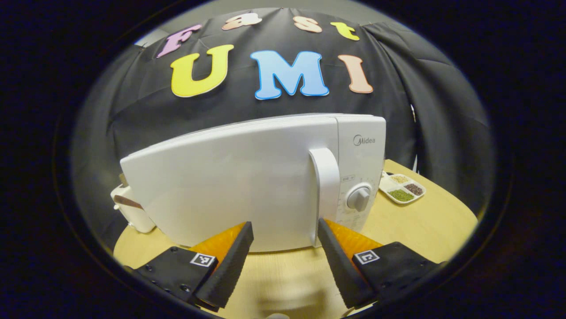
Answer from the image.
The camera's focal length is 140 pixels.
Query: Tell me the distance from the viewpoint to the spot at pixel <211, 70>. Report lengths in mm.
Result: ~454 mm.
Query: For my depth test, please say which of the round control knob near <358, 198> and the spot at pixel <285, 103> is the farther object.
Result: The spot at pixel <285, 103>.
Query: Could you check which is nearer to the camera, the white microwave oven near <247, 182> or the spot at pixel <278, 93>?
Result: The white microwave oven near <247, 182>.
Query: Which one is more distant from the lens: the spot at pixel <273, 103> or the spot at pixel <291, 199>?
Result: The spot at pixel <273, 103>.
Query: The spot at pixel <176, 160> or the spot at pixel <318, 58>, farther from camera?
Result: The spot at pixel <318, 58>.
